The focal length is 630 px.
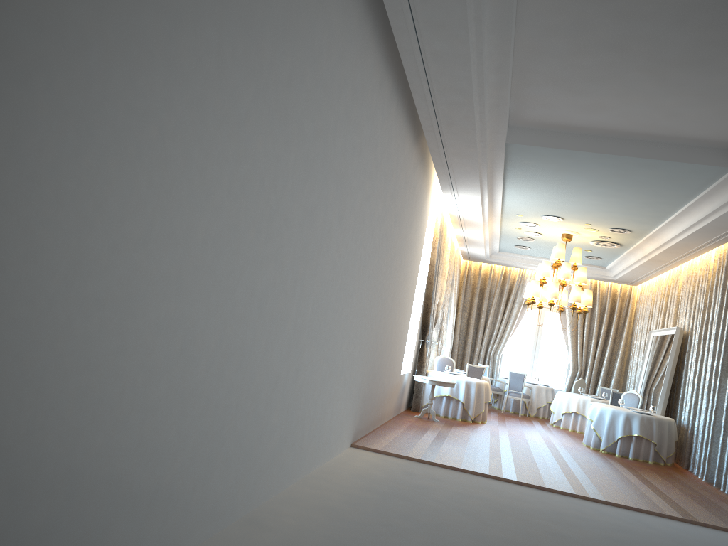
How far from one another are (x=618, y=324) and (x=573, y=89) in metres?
12.5

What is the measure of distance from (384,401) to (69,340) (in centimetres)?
796

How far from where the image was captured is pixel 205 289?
3339 millimetres

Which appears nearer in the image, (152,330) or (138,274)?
(138,274)

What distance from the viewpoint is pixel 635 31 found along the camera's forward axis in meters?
5.81

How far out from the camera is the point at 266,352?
173 inches

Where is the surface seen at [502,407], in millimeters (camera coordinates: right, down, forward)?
(3708, 3594, 16819)

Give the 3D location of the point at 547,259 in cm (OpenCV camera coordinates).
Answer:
(512, -37, 1756)

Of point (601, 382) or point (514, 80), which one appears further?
point (601, 382)

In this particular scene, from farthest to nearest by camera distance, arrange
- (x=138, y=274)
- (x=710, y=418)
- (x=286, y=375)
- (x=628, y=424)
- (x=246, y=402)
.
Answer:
(x=628, y=424), (x=710, y=418), (x=286, y=375), (x=246, y=402), (x=138, y=274)

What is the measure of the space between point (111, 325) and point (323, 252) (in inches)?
114

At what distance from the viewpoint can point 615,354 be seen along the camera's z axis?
710 inches

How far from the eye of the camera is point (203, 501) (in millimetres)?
3757

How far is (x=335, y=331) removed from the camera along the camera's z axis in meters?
6.18

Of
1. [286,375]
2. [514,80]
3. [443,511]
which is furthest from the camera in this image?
[514,80]

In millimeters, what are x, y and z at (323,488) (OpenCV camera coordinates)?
(-358, 1923, 5618)

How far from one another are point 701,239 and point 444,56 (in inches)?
294

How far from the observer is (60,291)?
7.38 ft

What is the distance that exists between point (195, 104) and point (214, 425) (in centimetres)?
187

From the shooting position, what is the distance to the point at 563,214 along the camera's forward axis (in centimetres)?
1221

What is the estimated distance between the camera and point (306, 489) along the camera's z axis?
5.49 meters

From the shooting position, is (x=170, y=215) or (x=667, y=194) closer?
(x=170, y=215)

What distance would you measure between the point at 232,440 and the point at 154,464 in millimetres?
966
